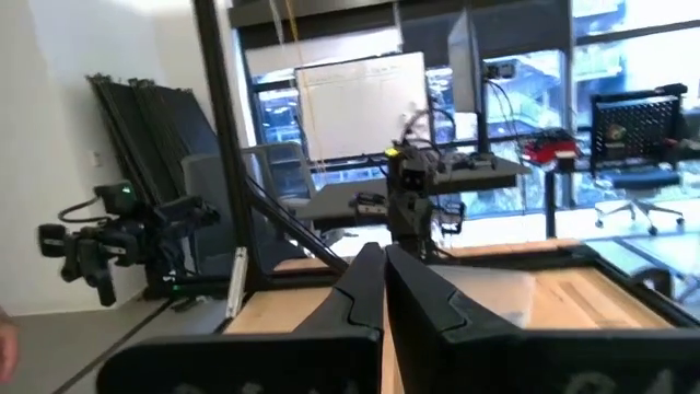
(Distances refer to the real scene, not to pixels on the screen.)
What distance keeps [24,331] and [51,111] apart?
1560 mm

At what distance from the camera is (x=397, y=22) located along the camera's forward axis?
321.3cm

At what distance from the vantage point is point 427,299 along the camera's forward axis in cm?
7.0

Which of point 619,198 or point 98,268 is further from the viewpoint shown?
point 619,198

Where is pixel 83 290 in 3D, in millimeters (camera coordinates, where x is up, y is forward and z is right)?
(-715, 2666, -2077)

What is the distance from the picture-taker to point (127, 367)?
34 mm

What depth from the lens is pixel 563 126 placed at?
334.6cm

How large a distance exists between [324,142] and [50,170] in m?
2.092

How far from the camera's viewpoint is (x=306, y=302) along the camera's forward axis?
723mm

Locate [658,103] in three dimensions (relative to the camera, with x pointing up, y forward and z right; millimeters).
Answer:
(528, 1991, 1716)

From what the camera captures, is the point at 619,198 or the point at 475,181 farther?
the point at 619,198

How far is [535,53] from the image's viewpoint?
322.8cm

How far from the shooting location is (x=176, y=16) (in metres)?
3.167

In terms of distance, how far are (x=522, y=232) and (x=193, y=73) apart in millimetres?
3316

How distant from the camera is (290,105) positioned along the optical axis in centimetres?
360.2

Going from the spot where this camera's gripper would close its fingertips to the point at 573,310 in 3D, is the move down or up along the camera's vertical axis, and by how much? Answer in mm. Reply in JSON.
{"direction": "down", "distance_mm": 170}

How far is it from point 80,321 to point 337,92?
271.2 centimetres

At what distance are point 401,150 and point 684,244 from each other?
314.1cm

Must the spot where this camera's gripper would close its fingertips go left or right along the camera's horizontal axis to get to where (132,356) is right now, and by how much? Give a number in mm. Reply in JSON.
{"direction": "left", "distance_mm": 32}

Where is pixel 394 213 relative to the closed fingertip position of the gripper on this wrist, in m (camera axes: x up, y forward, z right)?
(-0.009, 0.465, 0.050)

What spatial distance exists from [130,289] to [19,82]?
166.2 cm

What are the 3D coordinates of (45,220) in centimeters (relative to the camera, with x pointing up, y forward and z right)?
(-17.6, 256.8, -228.2)

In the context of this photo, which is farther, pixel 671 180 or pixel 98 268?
pixel 671 180

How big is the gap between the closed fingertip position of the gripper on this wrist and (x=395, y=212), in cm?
46.5

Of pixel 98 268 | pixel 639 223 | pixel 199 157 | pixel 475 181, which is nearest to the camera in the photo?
pixel 98 268

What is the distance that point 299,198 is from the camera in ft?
7.245

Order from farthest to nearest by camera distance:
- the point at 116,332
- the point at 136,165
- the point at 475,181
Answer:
the point at 136,165 → the point at 116,332 → the point at 475,181
